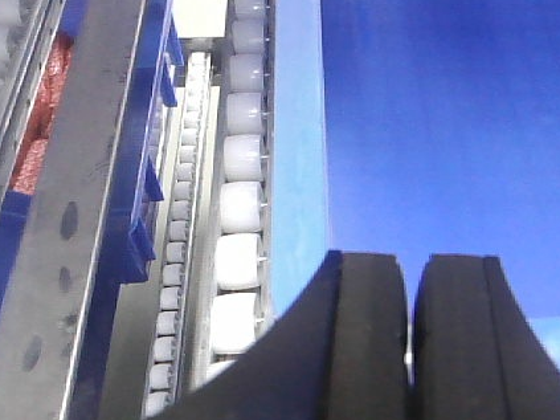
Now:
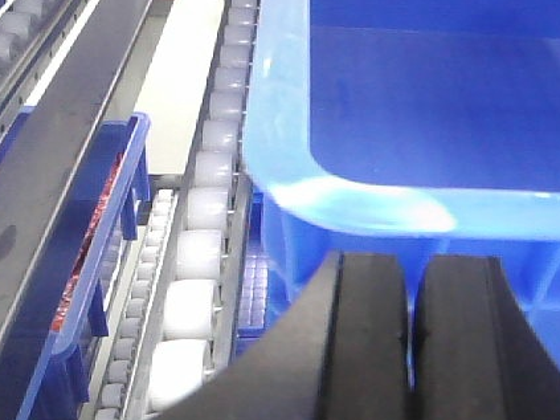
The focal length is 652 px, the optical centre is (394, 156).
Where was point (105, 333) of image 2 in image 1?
[160, 197]
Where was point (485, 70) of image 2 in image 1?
out of view
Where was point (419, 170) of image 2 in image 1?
[438, 104]
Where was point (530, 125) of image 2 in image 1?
[551, 43]
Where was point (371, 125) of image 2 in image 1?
[391, 53]
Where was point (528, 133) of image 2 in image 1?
[549, 53]
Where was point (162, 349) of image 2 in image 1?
[217, 306]
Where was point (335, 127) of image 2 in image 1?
[356, 59]
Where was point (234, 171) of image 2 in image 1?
[263, 109]
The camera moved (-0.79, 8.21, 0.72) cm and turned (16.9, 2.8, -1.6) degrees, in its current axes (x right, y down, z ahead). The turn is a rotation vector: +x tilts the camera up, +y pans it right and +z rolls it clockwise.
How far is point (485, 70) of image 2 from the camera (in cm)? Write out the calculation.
In image 1: out of view, so can't triangulate
Depth ~ 50.3 cm
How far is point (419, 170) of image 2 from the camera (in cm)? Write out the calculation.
In image 1: (438, 104)
Lens distortion: small
Corrected for the turn = (438, 104) rotated by (-16.9, -2.8, 1.6) degrees = (405, 299)
Disparity in y = 299 - 170 = 129 px
Pixels from centre = 299 - 156 = 143 px
Depth = (focal length * move down - pixels from centre * move ahead) / disparity = (652 * 8.21 - 143 * 0.72) / 129 = (5352.92 - 102.96) / 129 = 5249.96 / 129 = 40.7 cm
